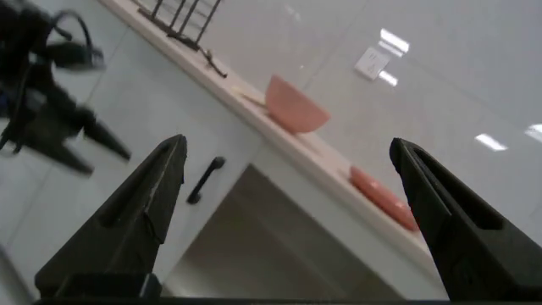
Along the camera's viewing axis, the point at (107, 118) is 60.4 cm out.
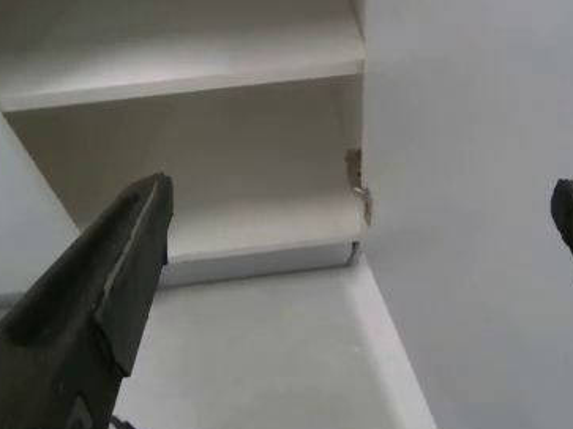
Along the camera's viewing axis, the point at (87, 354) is 8.4 cm out.
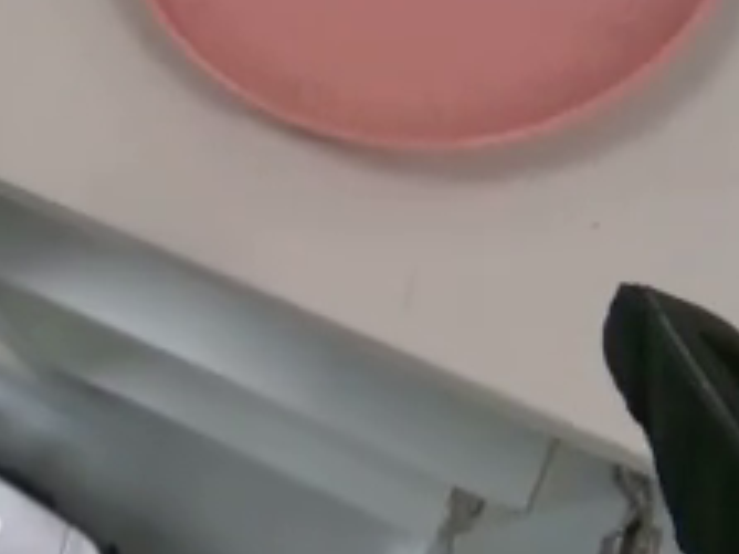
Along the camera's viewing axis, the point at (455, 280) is 33.0 cm out.
